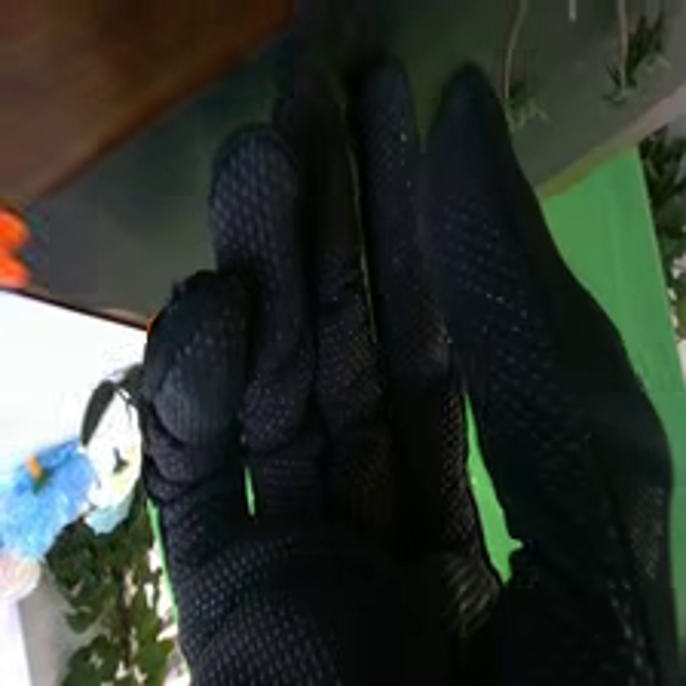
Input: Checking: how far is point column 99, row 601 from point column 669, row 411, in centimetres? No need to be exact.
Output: ~325 centimetres
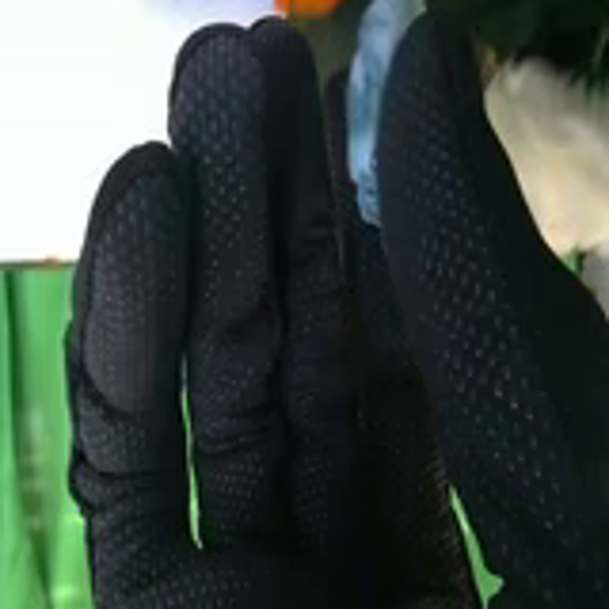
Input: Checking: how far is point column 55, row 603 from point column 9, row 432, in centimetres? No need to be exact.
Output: ~29 centimetres
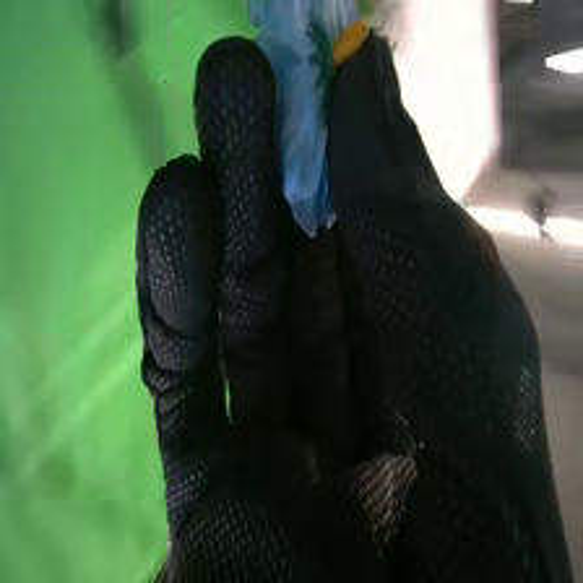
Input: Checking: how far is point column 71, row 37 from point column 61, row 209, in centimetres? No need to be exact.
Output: ~32 centimetres
